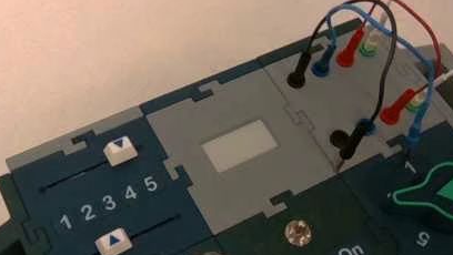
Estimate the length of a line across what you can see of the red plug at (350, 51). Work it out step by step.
Actual size ≈ 3.0 cm
Edge pixels: (340, 66), (363, 35)
Size in the image = √((363 - 340)² + (66 - 35)²) = 39 px
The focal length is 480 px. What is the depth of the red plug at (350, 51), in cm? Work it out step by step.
Depth = focal length · actual size / size in the image = 480 · 3.0 / 39 = 36.9 cm
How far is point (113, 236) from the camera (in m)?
0.295
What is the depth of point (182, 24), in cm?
48.9
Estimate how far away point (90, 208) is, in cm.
31.1
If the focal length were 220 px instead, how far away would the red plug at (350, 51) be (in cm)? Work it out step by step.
Depth = focal length · actual size / size in the image = 220 · 3.0 / 39 = 16.9 cm
